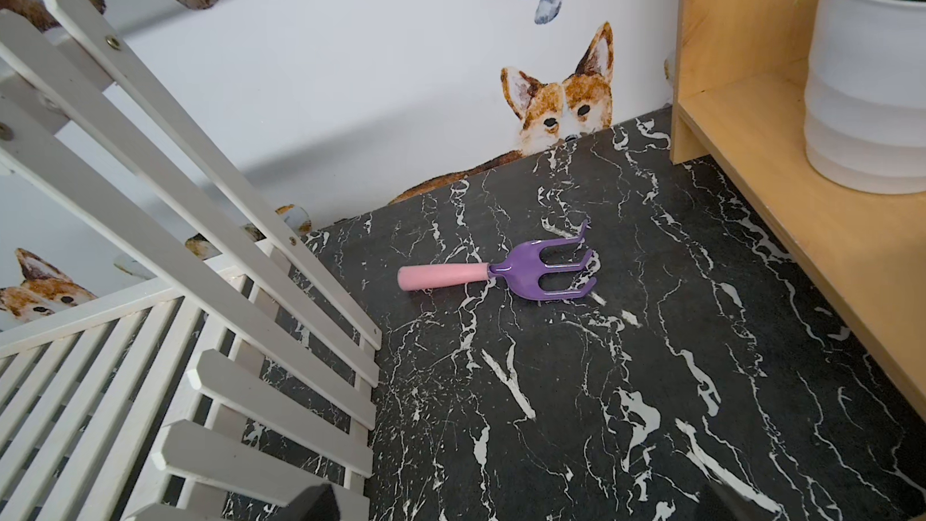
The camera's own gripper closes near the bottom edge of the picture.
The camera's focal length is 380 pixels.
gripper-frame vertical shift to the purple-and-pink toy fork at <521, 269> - 0.074 m down
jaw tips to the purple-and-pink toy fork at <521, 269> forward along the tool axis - 0.295 m
